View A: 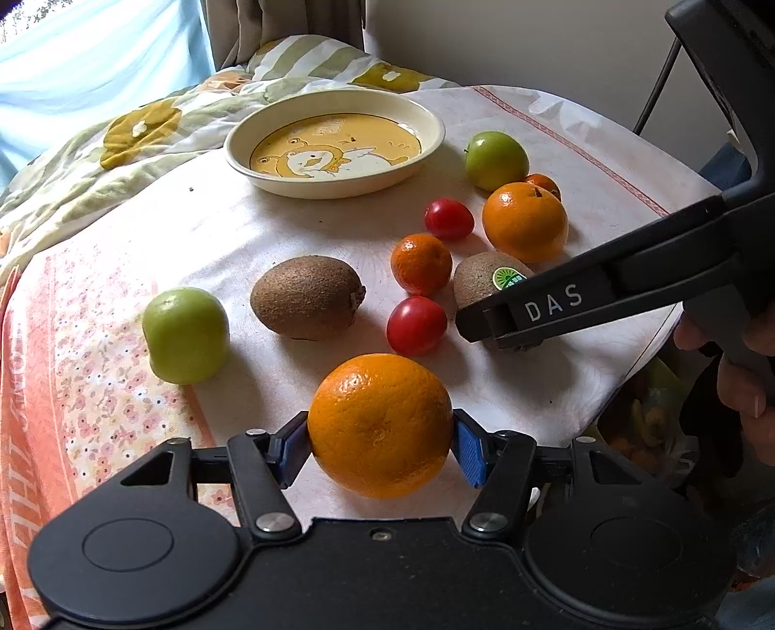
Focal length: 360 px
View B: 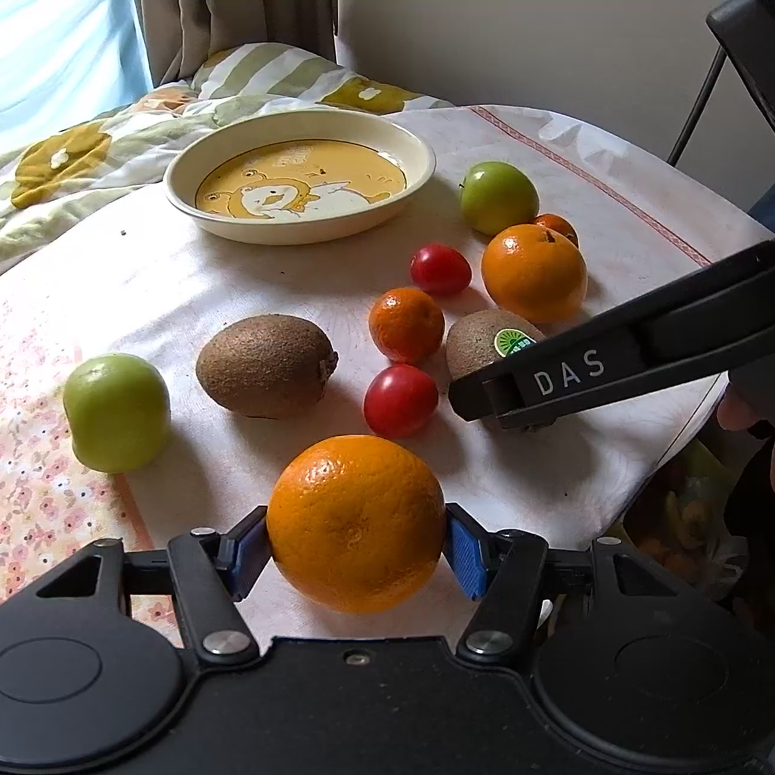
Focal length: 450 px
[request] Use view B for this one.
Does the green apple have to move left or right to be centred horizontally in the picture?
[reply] right
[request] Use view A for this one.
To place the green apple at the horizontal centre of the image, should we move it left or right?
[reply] right
